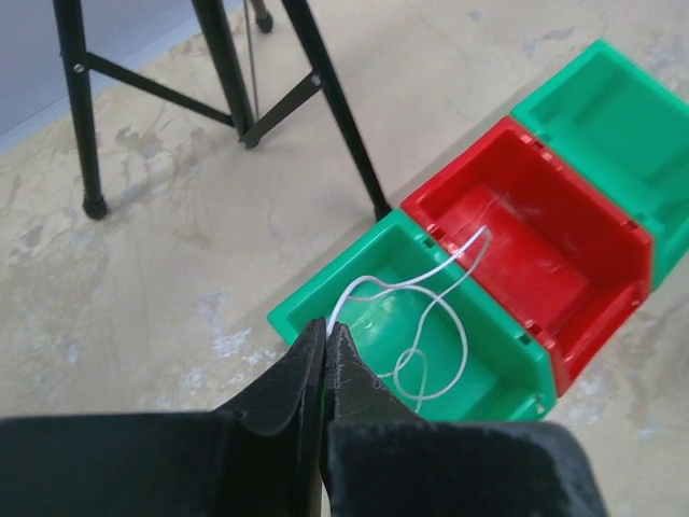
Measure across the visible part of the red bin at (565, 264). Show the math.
Actual size ≈ 17.9 cm
Edge pixels: (467, 151), (616, 329)
Size in pixels = √((616 - 467)² + (329 - 151)²) = 232 px
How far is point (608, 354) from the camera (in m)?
0.348
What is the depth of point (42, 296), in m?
0.347
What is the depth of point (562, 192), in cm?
32.2
